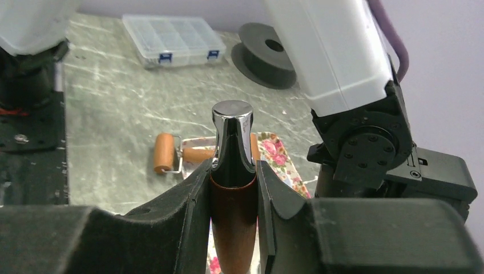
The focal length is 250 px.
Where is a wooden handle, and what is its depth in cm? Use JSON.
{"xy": [165, 140], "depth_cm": 38.8}
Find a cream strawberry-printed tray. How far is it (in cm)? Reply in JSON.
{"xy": [274, 154], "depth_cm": 50.1}
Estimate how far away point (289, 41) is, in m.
0.159
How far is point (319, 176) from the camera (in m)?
0.255
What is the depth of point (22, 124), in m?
0.345
